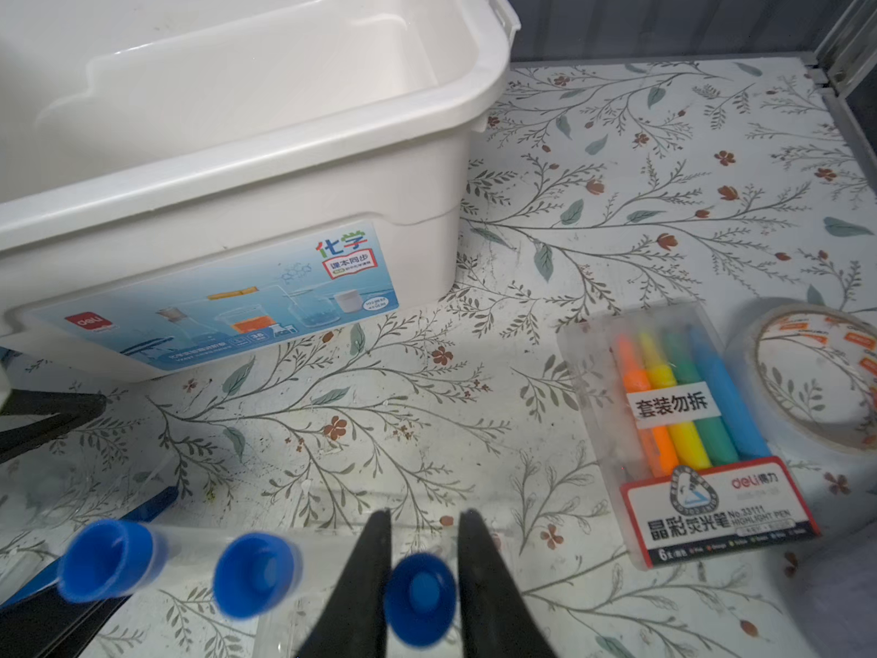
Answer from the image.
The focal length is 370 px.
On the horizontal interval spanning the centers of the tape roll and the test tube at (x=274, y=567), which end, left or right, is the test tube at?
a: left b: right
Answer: a
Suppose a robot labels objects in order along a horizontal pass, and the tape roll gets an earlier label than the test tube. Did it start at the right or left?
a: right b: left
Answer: a
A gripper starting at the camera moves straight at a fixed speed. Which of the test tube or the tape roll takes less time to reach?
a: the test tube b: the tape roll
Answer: a
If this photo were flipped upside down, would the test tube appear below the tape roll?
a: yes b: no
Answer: b
